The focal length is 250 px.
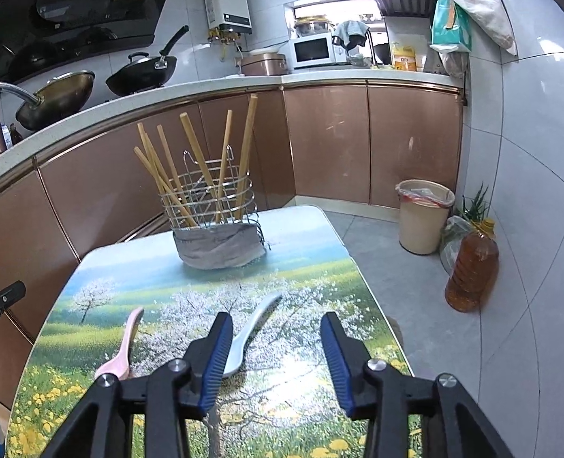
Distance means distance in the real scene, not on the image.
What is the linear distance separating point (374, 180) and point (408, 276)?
1.740ft

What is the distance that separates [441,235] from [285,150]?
89.9 cm

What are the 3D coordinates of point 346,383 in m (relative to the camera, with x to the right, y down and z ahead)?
(0.022, 0.051, 0.070)

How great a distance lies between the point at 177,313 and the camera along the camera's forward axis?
1.034 ft

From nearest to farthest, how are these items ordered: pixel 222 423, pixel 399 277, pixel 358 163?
pixel 222 423, pixel 399 277, pixel 358 163

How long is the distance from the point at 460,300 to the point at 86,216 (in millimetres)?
1213

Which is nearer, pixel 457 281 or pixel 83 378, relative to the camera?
pixel 83 378

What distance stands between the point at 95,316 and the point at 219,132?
0.76 meters

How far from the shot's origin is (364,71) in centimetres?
93.8

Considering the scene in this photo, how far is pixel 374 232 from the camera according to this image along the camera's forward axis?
48.36 inches

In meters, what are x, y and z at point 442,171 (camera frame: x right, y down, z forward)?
(0.768, -0.292, 0.996)

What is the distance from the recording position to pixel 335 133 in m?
1.19

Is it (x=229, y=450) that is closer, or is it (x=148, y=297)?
(x=229, y=450)

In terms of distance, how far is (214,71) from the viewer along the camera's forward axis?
143.2 centimetres

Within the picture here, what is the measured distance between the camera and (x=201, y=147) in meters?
0.82

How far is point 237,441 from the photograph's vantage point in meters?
0.16

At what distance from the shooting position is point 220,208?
13.96 inches
